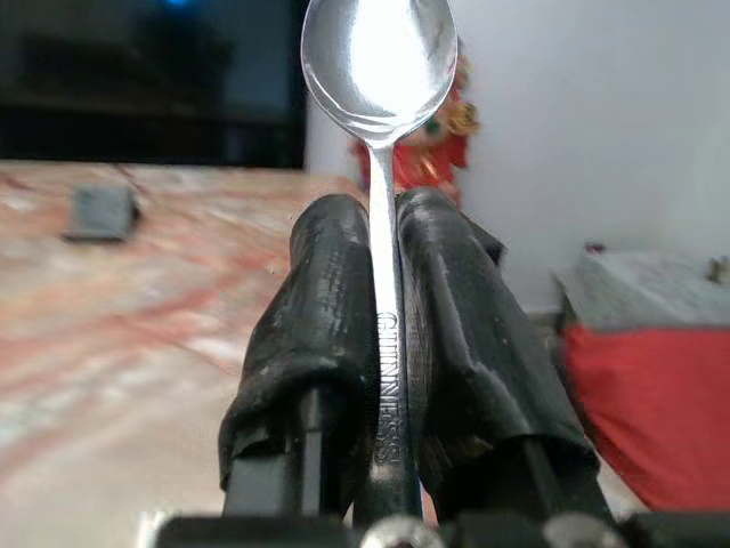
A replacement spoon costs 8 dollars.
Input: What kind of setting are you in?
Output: Indoors, in a room
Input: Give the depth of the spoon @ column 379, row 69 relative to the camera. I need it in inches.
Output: 4.5
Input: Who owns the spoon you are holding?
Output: I can't tell who owns the spoon just from looking at it.
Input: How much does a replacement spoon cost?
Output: A replacement spoon costs 8 dollars.
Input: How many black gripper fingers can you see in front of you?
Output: I can see two black gripper fingers.
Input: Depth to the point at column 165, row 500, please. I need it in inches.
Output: 8.5
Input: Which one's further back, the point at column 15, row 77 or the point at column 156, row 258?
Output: point at column 15, row 77
